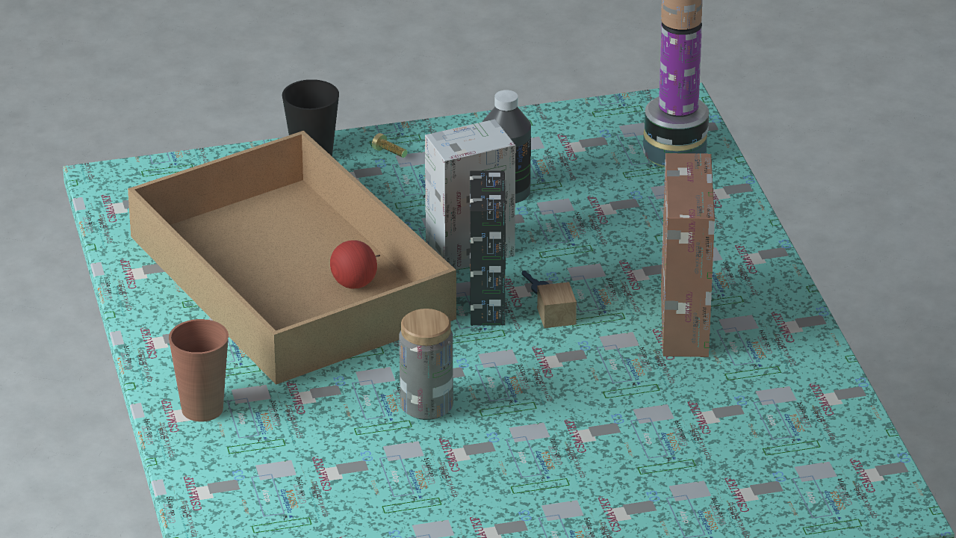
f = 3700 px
[request] Which is farther from the spot the photo was taken from, the cup seen at (200, 367) or the spot at (154, 40)?
a. the spot at (154, 40)
b. the cup seen at (200, 367)
[reply] a. the spot at (154, 40)
[request] How far from the camera would you say the block seen at (556, 305) is?
a. 3.5 ft
b. 31.4 ft
c. 15.1 ft
d. 7.3 ft
[reply] c. 15.1 ft
[request] The box seen at (454, 185) is how far from the camera?
a. 15.3 ft
b. 7.5 ft
[reply] a. 15.3 ft
[request] What's the depth of the spot at (70, 277) in this frame?
a. 19.7 ft
b. 28.3 ft
[reply] a. 19.7 ft
[request] How much distance separates the camera from the spot at (939, 457)?
a. 18.4 ft
b. 38.6 ft
[reply] a. 18.4 ft
